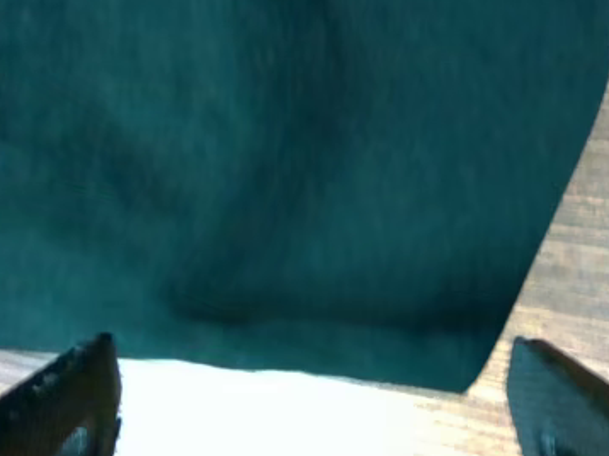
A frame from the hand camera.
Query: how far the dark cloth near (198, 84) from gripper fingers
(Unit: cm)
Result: ~10.4 centimetres.
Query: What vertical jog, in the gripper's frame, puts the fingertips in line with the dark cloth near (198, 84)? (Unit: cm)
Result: 2.2 centimetres up.
